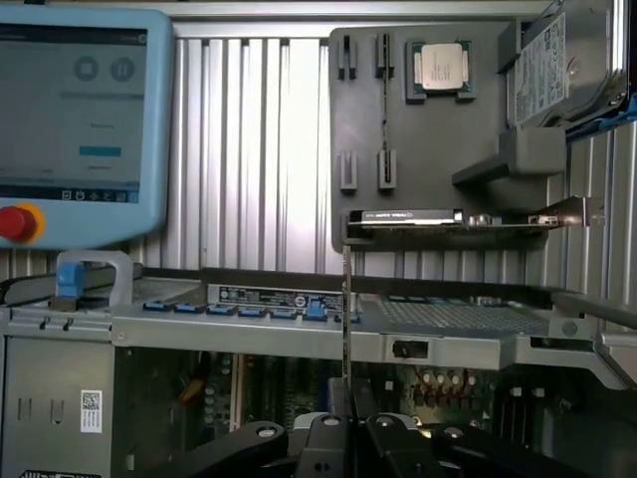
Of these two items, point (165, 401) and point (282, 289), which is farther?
point (282, 289)

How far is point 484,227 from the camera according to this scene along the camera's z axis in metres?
0.299

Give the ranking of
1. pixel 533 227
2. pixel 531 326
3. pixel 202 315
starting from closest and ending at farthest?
pixel 202 315 < pixel 531 326 < pixel 533 227

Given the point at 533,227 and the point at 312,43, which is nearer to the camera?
the point at 533,227

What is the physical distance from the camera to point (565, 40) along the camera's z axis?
275 mm

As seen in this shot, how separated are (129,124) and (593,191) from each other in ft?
1.476

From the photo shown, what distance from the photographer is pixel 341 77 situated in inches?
14.81

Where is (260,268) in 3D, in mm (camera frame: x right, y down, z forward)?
(-57, 25, 390)

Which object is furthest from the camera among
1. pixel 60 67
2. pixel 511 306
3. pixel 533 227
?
pixel 60 67

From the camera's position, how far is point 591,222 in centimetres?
24.6

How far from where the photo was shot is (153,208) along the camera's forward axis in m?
0.361

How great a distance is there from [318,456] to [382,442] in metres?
0.016

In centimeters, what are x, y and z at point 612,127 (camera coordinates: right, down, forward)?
(19.1, -7.5, 25.1)

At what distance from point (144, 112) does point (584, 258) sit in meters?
0.444

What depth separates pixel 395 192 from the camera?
0.377 m

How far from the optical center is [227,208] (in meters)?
0.392

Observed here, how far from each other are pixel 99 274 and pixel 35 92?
19.7 cm

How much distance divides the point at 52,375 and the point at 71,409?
0.076 ft

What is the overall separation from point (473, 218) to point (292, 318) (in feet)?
0.540

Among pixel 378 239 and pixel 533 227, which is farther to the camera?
pixel 378 239

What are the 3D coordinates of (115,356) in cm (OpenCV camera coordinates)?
(-12.0, 6.7, 23.2)

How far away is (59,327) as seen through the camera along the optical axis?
227 mm

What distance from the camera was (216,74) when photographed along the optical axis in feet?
1.282
